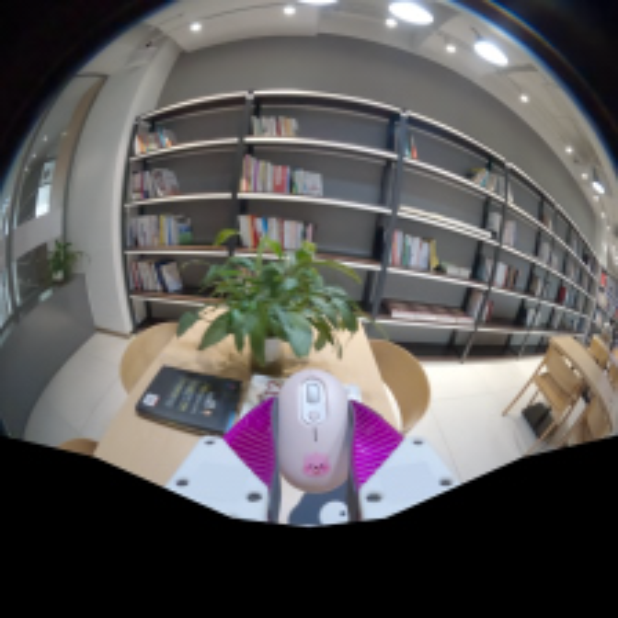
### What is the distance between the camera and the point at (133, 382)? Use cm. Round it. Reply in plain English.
Looking through the camera, the point at (133, 382) is about 61 centimetres away.

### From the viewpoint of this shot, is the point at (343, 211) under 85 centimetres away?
no

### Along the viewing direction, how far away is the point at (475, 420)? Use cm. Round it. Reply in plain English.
The point at (475, 420) has a depth from the camera of 138 centimetres.

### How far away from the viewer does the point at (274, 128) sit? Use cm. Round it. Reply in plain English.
The camera is separated from the point at (274, 128) by 142 centimetres.

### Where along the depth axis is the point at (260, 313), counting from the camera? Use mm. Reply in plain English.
The range from the camera to the point at (260, 313) is 484 millimetres.

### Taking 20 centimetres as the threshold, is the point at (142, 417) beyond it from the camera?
yes

